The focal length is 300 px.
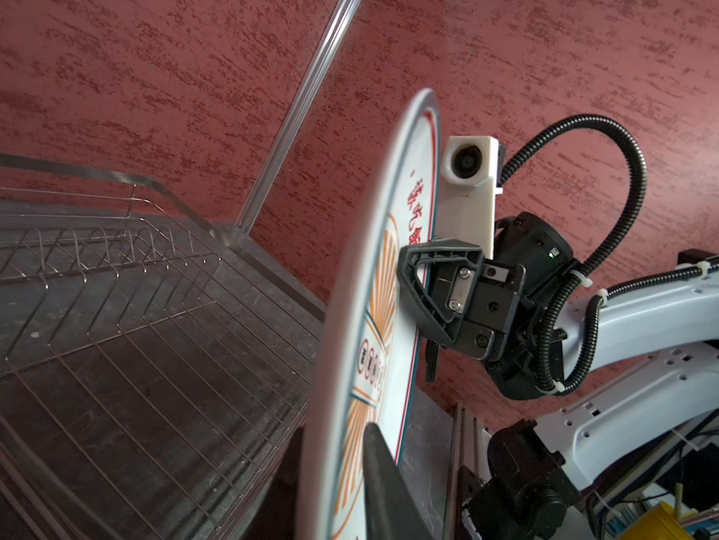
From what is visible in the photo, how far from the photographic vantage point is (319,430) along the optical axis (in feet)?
0.199

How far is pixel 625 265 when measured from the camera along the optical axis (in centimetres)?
61.6

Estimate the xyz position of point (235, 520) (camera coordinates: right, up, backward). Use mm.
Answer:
(-108, -202, -256)

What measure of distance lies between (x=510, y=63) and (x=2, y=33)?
2.702ft

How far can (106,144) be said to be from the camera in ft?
1.581

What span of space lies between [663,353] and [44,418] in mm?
612

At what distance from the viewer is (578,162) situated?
0.631 metres

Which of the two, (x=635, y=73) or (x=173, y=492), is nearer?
(x=173, y=492)

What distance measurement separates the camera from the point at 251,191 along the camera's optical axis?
0.859 m

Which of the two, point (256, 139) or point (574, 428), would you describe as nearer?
point (574, 428)

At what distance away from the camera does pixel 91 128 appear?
45.4 centimetres

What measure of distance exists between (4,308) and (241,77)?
1.825ft

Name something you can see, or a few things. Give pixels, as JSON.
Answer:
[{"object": "plate", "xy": [375, 327]}]

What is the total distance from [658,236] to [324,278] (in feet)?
2.260

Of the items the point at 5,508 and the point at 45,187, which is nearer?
the point at 5,508

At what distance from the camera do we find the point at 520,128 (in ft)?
2.161

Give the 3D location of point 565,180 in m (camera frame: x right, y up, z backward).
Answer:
(0.409, 0.168, -0.639)

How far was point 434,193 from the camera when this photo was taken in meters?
0.178
